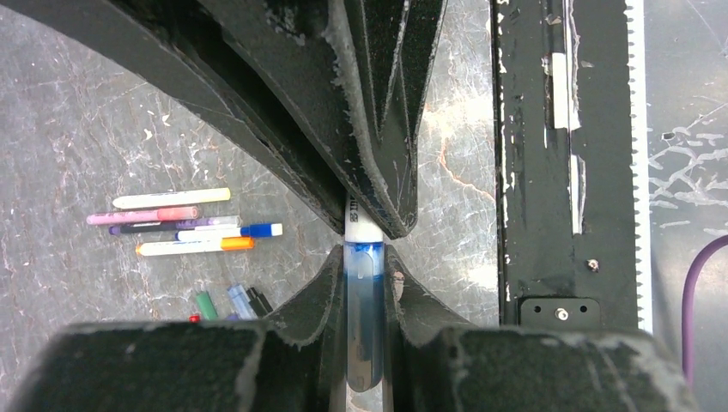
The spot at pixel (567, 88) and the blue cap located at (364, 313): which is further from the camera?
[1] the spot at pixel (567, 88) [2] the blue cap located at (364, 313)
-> [1] the spot at pixel (567, 88)
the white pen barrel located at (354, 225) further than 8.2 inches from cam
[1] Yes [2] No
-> [2] No
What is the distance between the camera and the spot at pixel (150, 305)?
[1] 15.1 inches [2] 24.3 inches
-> [1] 15.1 inches
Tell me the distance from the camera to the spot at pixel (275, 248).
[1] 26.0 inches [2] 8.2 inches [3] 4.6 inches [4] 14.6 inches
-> [4] 14.6 inches
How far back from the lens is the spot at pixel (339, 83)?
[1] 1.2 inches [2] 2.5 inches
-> [2] 2.5 inches
